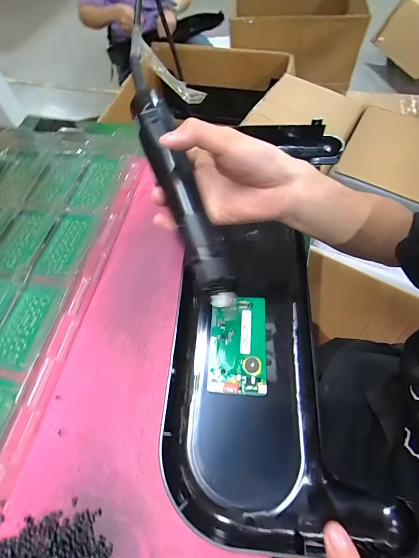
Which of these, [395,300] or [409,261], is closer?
[409,261]

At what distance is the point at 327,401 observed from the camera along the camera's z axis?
47.7cm

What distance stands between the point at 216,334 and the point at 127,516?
0.184 m

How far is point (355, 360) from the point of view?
1.637 ft

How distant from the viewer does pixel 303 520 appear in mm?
260

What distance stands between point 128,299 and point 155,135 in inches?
7.43

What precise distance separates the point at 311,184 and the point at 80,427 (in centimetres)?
32.5

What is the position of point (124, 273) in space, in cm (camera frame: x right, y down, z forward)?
(-10.8, -0.7, 39.0)

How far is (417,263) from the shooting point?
0.347 m

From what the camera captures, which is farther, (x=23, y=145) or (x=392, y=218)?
(x=23, y=145)

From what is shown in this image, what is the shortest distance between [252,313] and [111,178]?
301 millimetres

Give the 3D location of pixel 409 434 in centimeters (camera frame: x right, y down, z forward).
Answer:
(24.4, 18.9, 37.6)

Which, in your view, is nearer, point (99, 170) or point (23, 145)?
point (99, 170)

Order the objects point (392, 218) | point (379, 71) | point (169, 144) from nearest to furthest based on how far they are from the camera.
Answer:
point (169, 144) → point (392, 218) → point (379, 71)

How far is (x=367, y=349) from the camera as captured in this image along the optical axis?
1.774 ft

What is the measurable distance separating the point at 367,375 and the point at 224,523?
30.9 centimetres

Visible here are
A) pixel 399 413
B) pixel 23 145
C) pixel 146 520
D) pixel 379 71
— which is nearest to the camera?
pixel 146 520

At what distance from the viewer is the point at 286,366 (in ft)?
1.070

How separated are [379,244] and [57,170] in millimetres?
476

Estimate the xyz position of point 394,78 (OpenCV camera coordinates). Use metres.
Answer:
(1.166, -1.264, 1.945)

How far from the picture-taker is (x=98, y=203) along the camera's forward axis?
44.9 cm

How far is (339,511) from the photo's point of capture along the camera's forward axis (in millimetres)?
260

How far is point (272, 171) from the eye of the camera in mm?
254
